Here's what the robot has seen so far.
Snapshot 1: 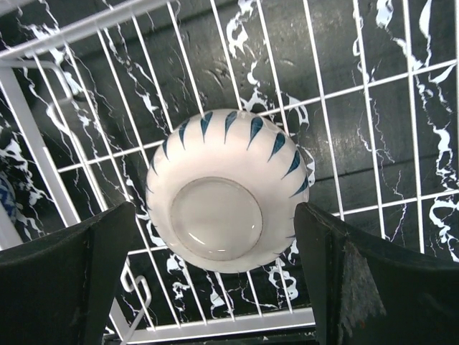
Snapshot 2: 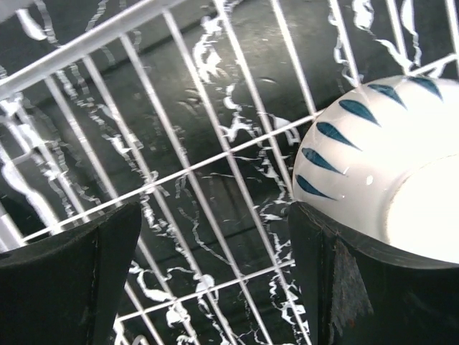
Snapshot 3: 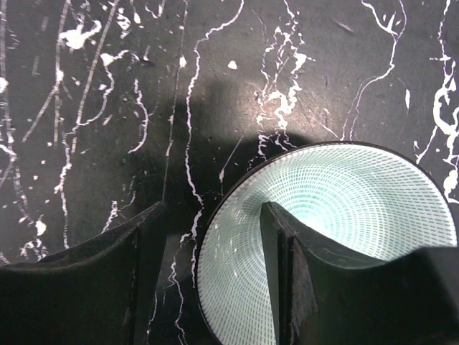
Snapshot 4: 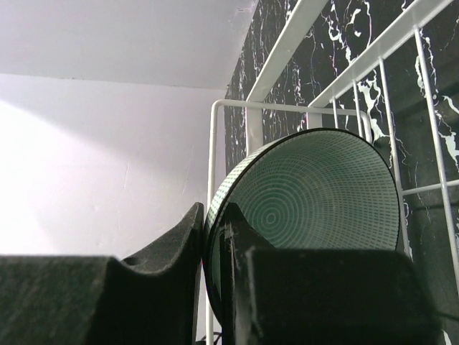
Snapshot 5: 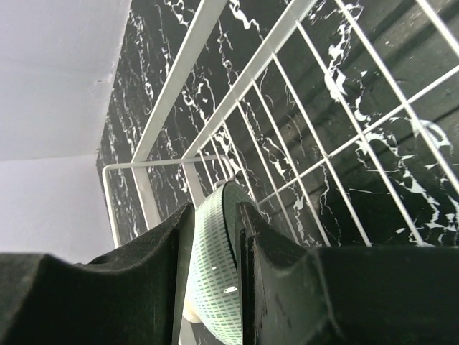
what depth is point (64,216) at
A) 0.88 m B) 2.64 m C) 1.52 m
A
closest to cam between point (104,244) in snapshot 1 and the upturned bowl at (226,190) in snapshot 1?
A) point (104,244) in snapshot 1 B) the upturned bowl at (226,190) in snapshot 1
A
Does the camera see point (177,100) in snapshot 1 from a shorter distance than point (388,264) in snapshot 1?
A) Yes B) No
B
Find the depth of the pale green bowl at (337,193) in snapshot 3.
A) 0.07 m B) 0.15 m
B
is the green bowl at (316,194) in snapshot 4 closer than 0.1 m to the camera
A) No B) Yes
A
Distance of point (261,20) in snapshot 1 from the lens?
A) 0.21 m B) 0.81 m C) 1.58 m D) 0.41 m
A
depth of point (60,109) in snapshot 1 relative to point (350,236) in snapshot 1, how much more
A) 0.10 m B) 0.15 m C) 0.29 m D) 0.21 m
A
